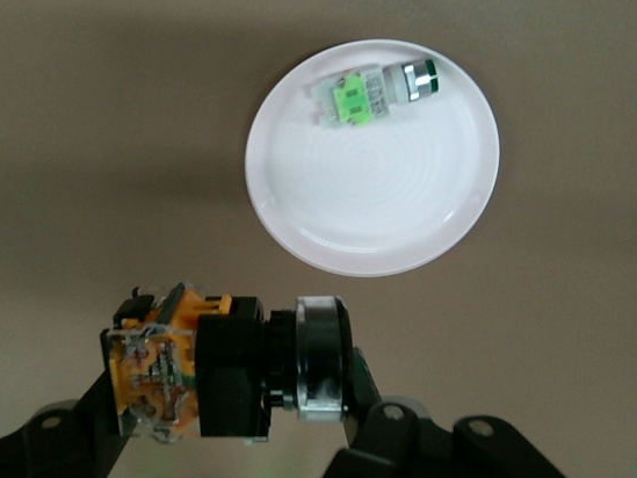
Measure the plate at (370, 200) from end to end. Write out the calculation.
Actual size: about 18.2 cm
Edge pixels: (246, 157), (498, 157)
Size in pixels = 498 - 246 = 252 px
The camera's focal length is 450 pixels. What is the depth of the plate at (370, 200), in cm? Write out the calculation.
Distance = focal length * actual size / size in pixels = 450 * 18.2 / 252 = 32.5 cm
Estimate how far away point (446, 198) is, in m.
0.349
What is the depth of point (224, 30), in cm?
32.3
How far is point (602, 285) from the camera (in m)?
0.367
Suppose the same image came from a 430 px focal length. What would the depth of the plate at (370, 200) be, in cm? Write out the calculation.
Distance = focal length * actual size / size in pixels = 430 * 18.2 / 252 = 31.1 cm
